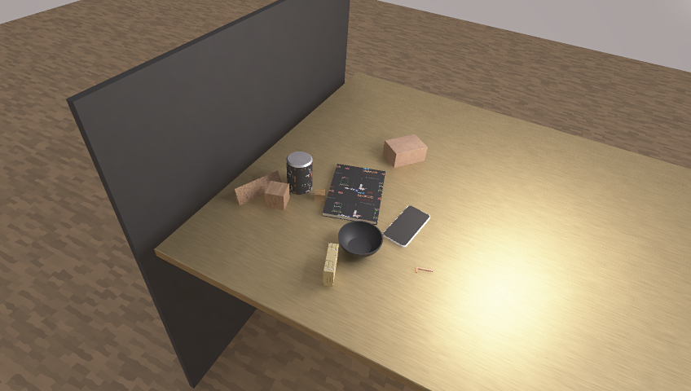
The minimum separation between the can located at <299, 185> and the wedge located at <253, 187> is 1.6 cm.
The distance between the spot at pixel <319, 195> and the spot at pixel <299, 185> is 6.3 cm.
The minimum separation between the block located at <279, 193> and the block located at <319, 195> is 7.3 cm.
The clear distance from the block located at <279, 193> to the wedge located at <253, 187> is 1.4 cm.
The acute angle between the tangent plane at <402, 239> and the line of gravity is 89°.
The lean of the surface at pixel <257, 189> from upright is 22°.
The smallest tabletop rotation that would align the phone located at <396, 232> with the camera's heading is 33°.
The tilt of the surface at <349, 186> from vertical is 90°.
